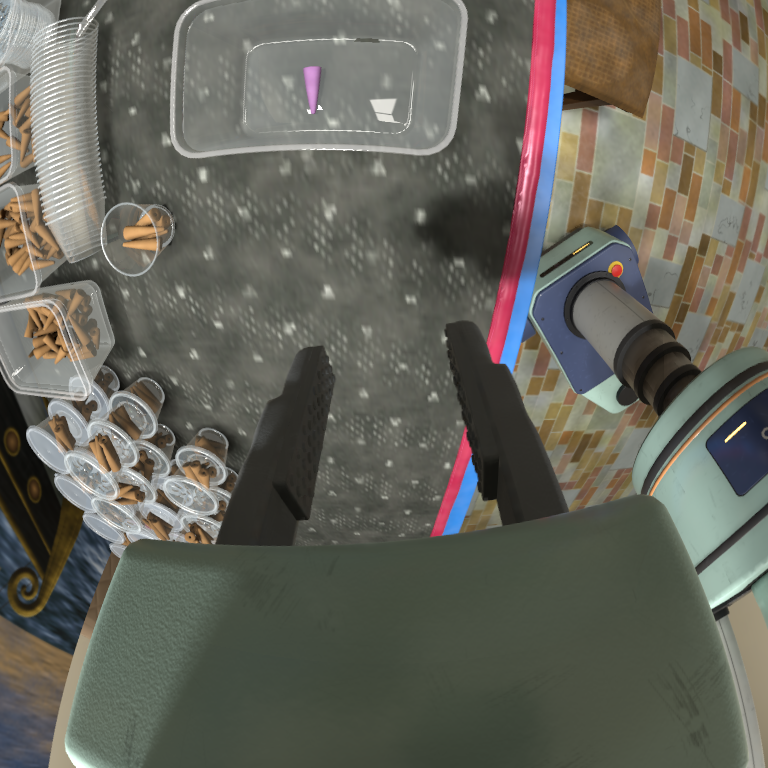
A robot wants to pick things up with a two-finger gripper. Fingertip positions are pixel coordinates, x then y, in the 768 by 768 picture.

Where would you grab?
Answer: [[294, 95], [336, 87]]

